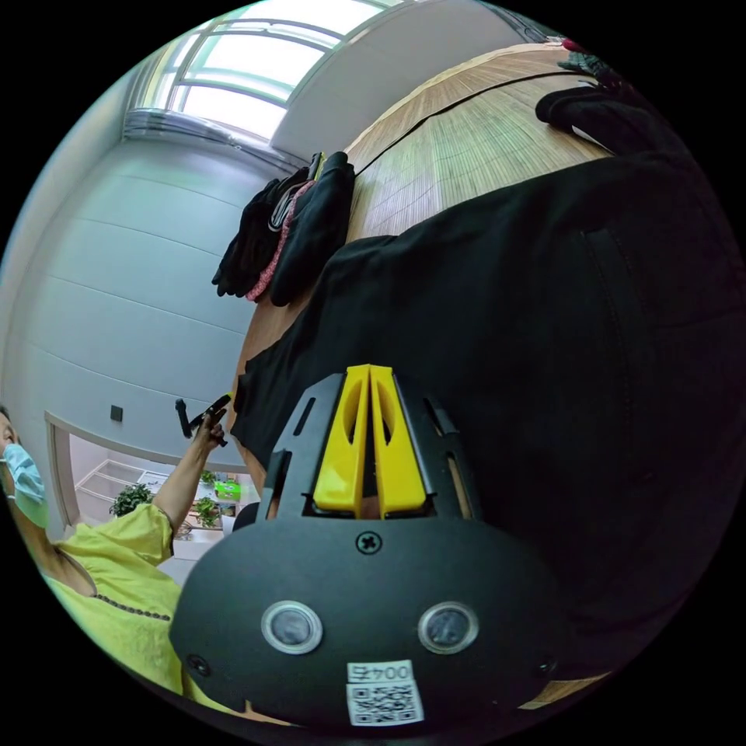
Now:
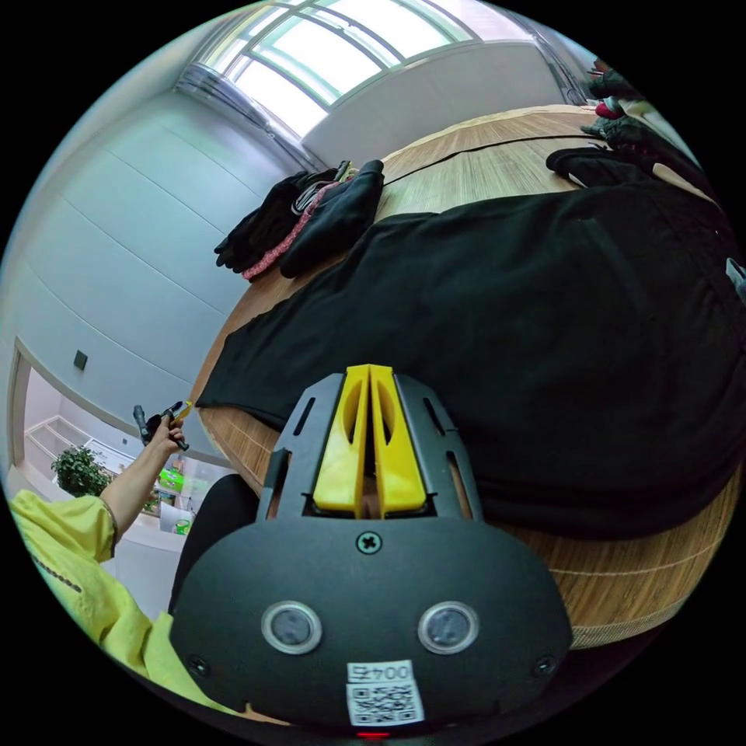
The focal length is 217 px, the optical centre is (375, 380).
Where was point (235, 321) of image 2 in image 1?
[250, 346]
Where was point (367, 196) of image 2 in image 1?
[334, 203]
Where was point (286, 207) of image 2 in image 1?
[263, 226]
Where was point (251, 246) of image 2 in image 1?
[244, 271]
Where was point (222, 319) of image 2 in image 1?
[240, 341]
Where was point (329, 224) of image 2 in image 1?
[299, 249]
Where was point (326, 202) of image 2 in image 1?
[298, 214]
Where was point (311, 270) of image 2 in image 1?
[300, 294]
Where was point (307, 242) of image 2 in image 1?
[286, 271]
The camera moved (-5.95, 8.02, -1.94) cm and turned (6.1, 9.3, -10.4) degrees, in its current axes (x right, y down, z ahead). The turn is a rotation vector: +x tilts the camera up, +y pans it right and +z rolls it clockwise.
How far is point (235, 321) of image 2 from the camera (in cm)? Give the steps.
In image 1: (250, 346)
Lens distortion: too large to triangulate
Depth by eye ≈ 76.7 cm
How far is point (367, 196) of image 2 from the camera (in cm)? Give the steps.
In image 1: (334, 203)
Lens distortion: too large to triangulate
Depth by eye ≈ 37.8 cm
